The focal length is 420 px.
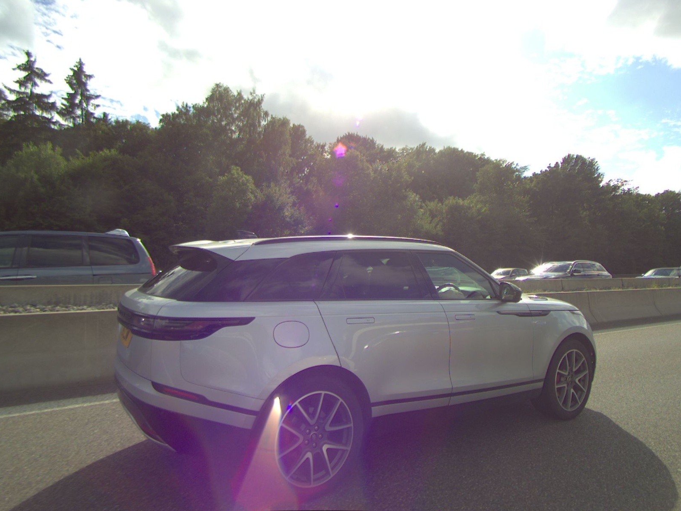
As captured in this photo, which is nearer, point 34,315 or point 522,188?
point 34,315

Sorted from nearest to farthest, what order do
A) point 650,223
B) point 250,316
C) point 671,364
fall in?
point 250,316 < point 671,364 < point 650,223

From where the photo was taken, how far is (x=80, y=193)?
36095 millimetres

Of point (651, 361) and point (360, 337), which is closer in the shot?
point (360, 337)

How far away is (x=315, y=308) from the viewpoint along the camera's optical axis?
267 centimetres

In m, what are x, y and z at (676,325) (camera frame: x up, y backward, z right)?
(-1.60, -10.31, 7.93)

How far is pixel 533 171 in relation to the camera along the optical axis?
66.9m

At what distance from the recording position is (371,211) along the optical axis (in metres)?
41.5

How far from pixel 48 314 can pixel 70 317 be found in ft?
0.29

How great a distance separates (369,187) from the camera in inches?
1689

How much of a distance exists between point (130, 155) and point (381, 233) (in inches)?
1110

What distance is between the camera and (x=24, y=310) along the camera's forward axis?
190 centimetres

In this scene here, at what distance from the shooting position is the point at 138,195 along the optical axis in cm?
4162

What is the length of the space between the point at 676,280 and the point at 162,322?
1982 centimetres

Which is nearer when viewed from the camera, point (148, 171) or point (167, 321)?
point (167, 321)

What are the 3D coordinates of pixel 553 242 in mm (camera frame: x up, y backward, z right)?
(1716, -59500, 29435)

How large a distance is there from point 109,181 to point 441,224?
36150 millimetres

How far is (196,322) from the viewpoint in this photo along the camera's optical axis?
87.9 inches

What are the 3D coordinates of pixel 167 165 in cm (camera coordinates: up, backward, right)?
(997, -4741, -1997)

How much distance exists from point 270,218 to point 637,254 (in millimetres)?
71841

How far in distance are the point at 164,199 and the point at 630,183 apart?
242 feet

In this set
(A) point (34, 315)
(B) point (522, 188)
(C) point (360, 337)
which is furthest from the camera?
(B) point (522, 188)

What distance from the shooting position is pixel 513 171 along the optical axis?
184 ft
